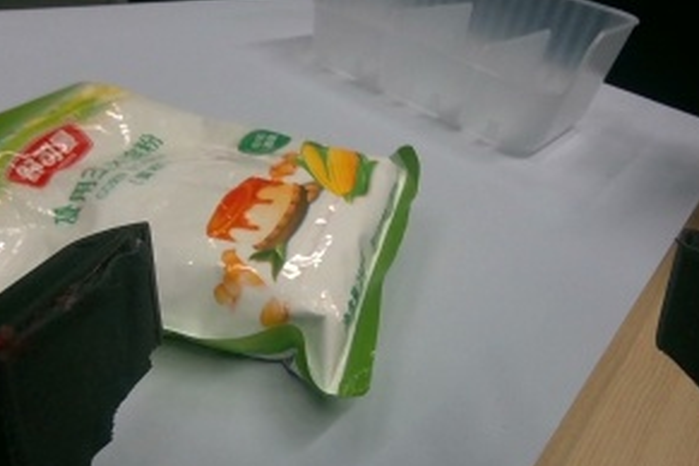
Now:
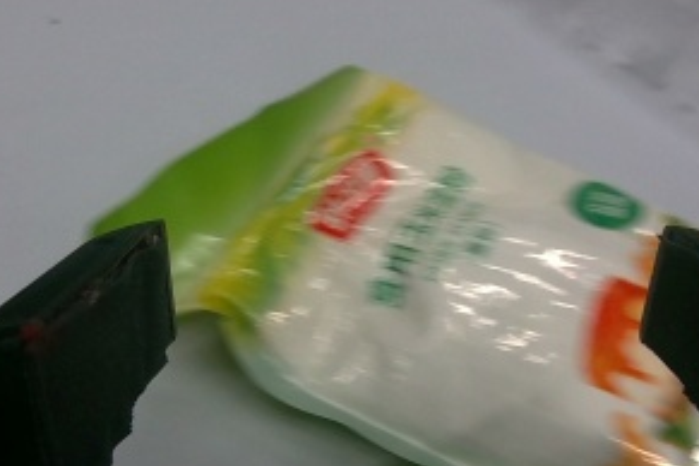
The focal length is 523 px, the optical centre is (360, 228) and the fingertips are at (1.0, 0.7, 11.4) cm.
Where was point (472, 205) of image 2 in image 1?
[155, 155]
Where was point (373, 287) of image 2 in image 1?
[56, 212]
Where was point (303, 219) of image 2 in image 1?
out of view
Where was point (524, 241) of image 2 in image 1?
[189, 168]
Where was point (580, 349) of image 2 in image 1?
[211, 220]
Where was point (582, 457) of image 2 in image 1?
[201, 285]
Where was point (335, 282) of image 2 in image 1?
[21, 212]
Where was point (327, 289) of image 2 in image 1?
[13, 218]
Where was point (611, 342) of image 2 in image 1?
[238, 212]
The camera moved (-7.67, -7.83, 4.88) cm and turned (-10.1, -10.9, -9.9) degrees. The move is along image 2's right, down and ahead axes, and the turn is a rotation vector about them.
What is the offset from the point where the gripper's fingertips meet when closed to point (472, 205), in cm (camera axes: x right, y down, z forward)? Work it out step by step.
Same point in image 1: (155, 155)
Lens distortion: small
Without the rotation = (155, 155) rotated by (10.1, 10.9, 9.9) degrees = (279, 38)
Disparity in x = 279 − 472 = -193 px
Pixels from centre = 279 − 360 = -81 px
Depth = (focal length × move right − pixels from centre × move ahead) / disparity = (523 × (-7.67) − (-81) × 4.88) / (-193) = (-4011.41 − (-395.28)) / (-193) = -3616.13 / (-193) = 18.7 cm
Right of the camera = (x − centre x) × depth / focal length = (472 − 360) × 18.7 / 523 = 4.0 cm
Down from the camera = (y − centre y) × depth / focal length = (205 − 228) × 18.7 / 523 = -0.8 cm
From the fingertips = (right, down, depth) − fingertips = (4.0, -0.8, 18.7) − (1.0, 0.7, 11.4) = (3.0, -1.5, 7.3) cm
Between the fingers? no
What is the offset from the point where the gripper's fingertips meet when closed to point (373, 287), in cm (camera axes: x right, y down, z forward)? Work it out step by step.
Same point in image 1: (56, 212)
Lens distortion: small
Without the rotation = (56, 212) rotated by (10.1, 10.9, 9.9) degrees = (185, 82)
Disparity in y = 82 − 287 = -205 px
Pixels from centre = 82 − 228 = -146 px
Depth = (focal length × move down − pixels from centre × move ahead) / disparity = (523 × (-7.83) − (-146) × 4.88) / (-205) = (-4095.09 − (-712.48)) / (-205) = -3382.61 / (-205) = 16.5 cm
Right of the camera = (x − centre x) × depth / focal length = (373 − 360) × 16.5 / 523 = 0.4 cm
Down from the camera = (y − centre y) × depth / focal length = (287 − 228) × 16.5 / 523 = 1.9 cm
From the fingertips = (right, down, depth) − fingertips = (0.4, 1.9, 16.5) − (1.0, 0.7, 11.4) = (-0.6, 1.2, 5.1) cm
Between the fingers? no
